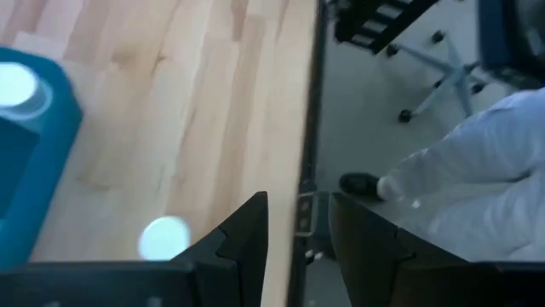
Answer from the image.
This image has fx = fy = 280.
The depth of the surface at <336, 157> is 54 inches.
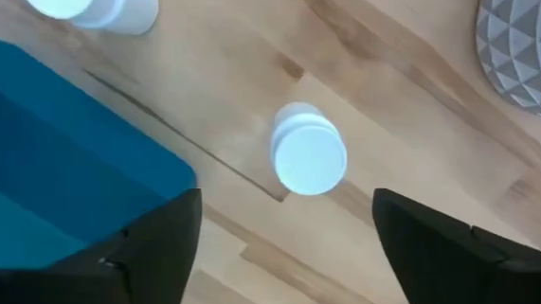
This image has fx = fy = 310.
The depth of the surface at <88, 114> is 8 inches.
